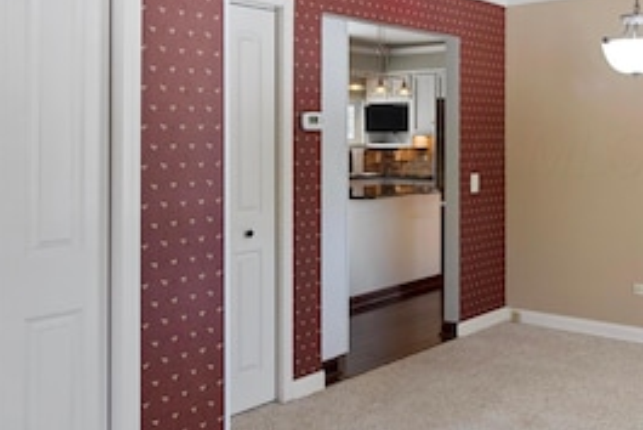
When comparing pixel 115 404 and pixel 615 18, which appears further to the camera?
pixel 615 18

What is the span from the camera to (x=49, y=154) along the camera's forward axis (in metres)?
2.58

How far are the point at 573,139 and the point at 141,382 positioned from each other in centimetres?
363

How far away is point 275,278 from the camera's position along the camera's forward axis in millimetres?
4275

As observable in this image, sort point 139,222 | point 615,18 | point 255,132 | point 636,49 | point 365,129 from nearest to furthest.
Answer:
point 139,222 → point 636,49 → point 255,132 → point 615,18 → point 365,129

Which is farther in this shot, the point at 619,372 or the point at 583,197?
the point at 583,197

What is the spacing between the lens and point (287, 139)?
4.18 meters

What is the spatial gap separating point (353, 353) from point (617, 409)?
191cm

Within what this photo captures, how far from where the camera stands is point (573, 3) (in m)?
5.16

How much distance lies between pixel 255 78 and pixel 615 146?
2.61 metres

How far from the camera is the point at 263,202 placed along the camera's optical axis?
4.21 metres

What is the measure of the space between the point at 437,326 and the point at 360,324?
62 cm

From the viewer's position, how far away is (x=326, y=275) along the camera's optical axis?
453 cm

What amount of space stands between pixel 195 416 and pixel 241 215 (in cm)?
136

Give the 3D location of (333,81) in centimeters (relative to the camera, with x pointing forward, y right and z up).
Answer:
(446, 9, 79)

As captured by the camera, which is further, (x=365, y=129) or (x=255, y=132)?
(x=365, y=129)

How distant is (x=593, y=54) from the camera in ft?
16.6

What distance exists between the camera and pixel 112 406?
2.77 metres

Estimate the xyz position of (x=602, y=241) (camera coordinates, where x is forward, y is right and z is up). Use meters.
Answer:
(5.16, 2.04, -0.21)

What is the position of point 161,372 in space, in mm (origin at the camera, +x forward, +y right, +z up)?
(2872, -529, -545)

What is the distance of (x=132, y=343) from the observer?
2.76m

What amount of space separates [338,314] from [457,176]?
1.36 m

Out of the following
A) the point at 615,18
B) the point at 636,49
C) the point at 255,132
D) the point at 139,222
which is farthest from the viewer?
the point at 615,18
